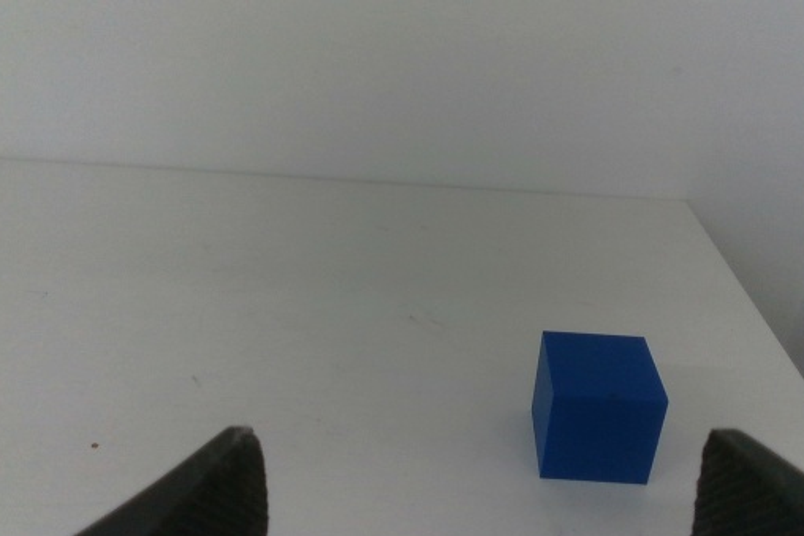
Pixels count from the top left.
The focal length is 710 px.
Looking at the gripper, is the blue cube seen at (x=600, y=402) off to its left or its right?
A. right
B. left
A.
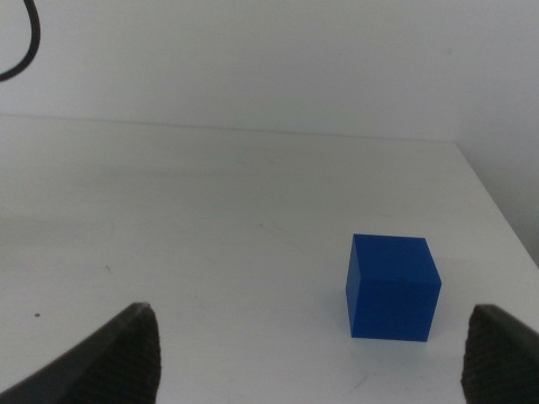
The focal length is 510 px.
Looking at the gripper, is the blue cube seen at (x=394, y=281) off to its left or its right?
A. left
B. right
B.
